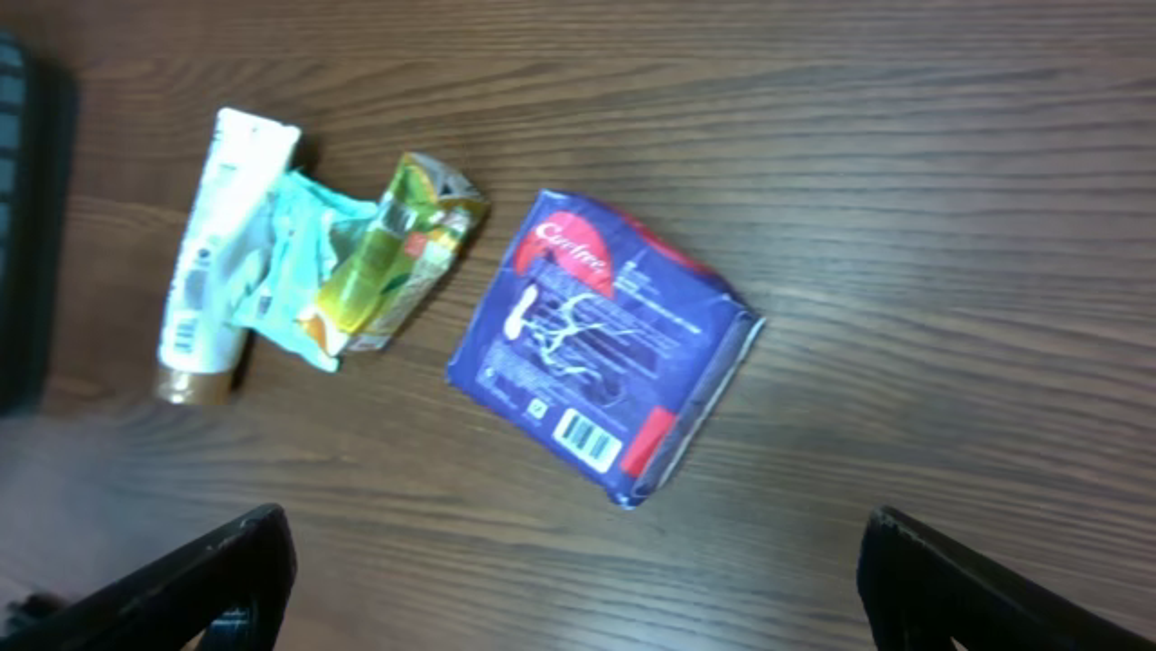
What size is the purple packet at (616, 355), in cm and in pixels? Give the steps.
True size ≈ 13.0 cm
Endpoints: (495, 279), (707, 413)
Size in the image = sqrt((707 - 495)^2 + (413 - 279)^2) = 251 px
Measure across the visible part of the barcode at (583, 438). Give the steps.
True size ≈ 3.3 cm
Endpoints: (560, 422), (614, 459)
Size in the image = sqrt((614 - 560)^2 + (459 - 422)^2) = 65 px
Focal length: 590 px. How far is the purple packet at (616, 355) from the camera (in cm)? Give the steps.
Depth = focal length * true size / size in the image = 590 * 13.0 / 251 = 30.6 cm
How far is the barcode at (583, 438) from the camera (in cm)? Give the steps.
Depth = focal length * true size / size in the image = 590 * 3.3 / 65 = 30.0 cm
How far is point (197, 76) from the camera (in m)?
0.477
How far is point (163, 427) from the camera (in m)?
0.480
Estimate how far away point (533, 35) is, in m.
0.373
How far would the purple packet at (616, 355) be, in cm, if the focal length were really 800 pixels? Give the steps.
Depth = focal length * true size / size in the image = 800 * 13.0 / 251 = 41.4 cm
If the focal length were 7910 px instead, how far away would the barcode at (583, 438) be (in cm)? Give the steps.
Depth = focal length * true size / size in the image = 7910 * 3.3 / 65 = 401.6 cm
